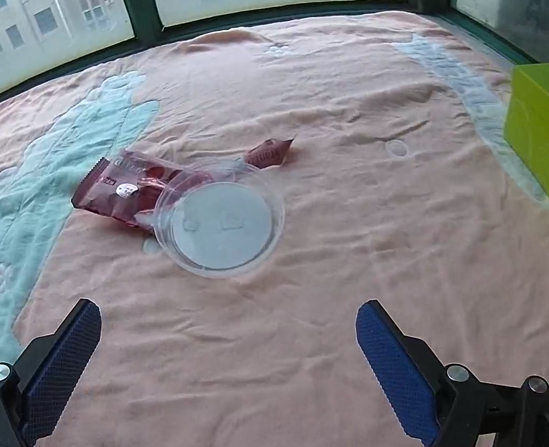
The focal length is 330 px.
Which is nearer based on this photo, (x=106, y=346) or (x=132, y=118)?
(x=106, y=346)

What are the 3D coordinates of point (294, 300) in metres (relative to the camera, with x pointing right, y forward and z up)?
(0.014, 0.210, -0.050)

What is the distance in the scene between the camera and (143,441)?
153mm

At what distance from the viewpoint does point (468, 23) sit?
0.529 metres

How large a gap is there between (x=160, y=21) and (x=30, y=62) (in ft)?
0.997

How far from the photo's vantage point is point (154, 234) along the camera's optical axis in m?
0.250

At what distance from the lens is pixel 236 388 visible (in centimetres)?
17.6

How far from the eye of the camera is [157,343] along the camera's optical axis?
0.638ft

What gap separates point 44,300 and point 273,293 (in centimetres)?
18.6

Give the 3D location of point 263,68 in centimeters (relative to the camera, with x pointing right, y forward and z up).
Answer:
(-1.0, 41.7, 21.1)

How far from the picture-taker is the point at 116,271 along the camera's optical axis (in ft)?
0.760

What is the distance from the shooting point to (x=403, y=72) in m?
0.391

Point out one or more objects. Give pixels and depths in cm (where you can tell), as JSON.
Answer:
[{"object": "small red sachet", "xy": [268, 151], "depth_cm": 28.7}, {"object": "clear plastic lid", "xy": [220, 224]}, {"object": "peach blanket", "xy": [226, 374], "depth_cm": 18.1}, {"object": "red snack wrapper", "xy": [123, 190], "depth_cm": 25.4}]

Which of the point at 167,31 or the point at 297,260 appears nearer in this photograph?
the point at 297,260

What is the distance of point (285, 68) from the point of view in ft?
1.353

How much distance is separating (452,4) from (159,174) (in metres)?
0.769

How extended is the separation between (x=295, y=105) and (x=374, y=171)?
12.9 cm
